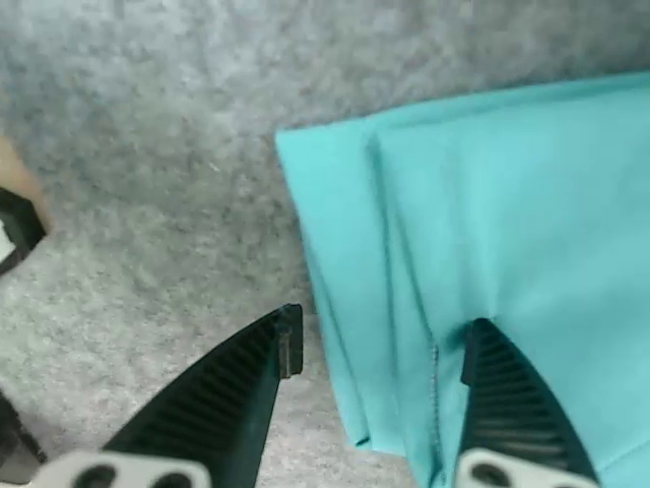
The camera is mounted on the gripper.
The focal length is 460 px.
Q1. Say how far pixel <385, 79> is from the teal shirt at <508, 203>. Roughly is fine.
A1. 36 millimeters

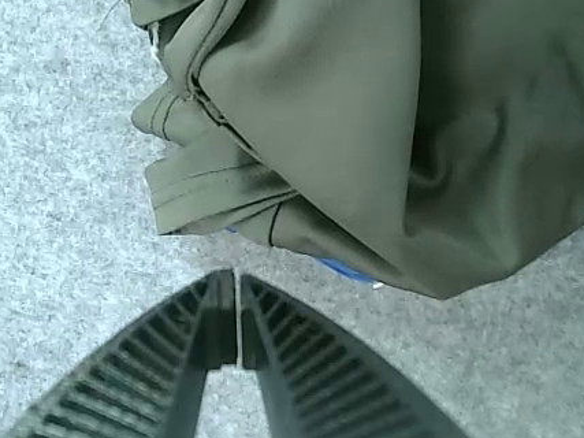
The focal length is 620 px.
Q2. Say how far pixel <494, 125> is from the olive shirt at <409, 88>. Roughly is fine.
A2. 44 millimeters

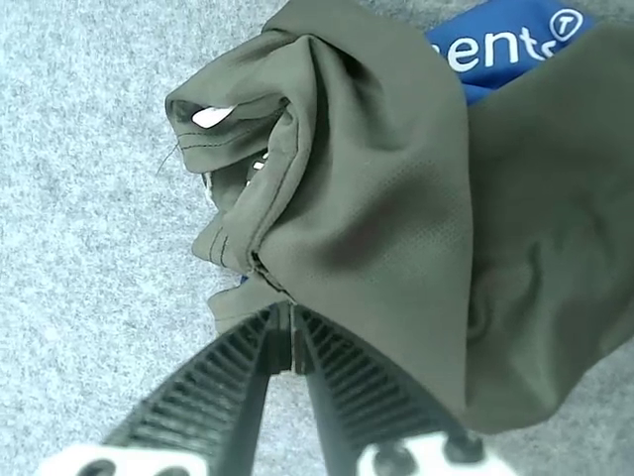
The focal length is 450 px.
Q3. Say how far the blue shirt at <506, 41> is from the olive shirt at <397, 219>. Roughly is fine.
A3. 94 millimeters

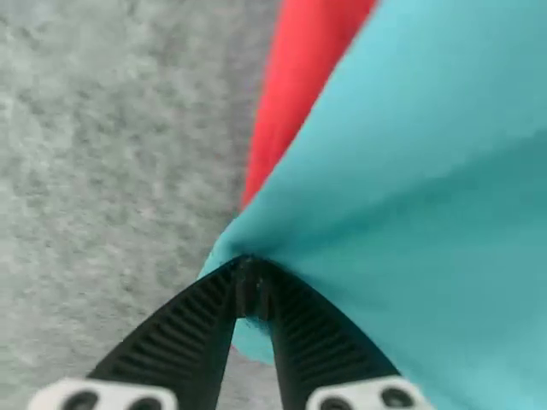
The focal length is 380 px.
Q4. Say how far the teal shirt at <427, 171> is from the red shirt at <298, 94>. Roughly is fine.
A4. 44 millimeters

